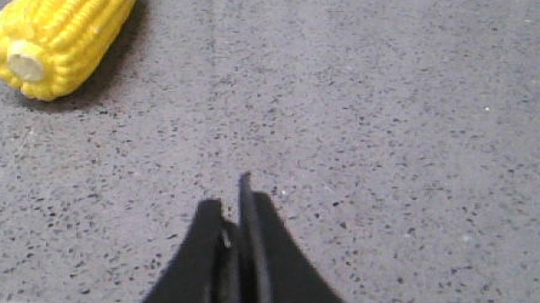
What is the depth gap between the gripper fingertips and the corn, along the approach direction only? Approx. 16.1 centimeters.
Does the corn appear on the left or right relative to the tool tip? For the corn, it's left.
